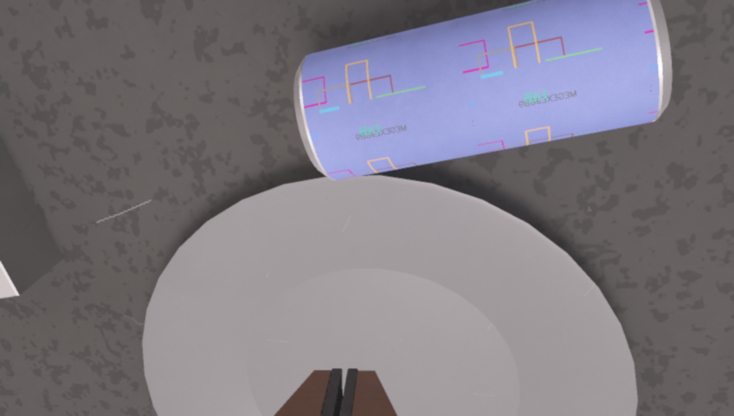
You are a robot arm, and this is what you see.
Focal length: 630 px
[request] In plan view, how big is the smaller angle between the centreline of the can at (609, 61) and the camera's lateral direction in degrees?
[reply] 15
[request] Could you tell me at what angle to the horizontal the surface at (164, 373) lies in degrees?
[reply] 11
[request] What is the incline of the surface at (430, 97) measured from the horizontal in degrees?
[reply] 13
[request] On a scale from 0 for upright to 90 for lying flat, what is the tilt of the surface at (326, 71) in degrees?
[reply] 36
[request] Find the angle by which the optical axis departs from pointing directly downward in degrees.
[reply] 27
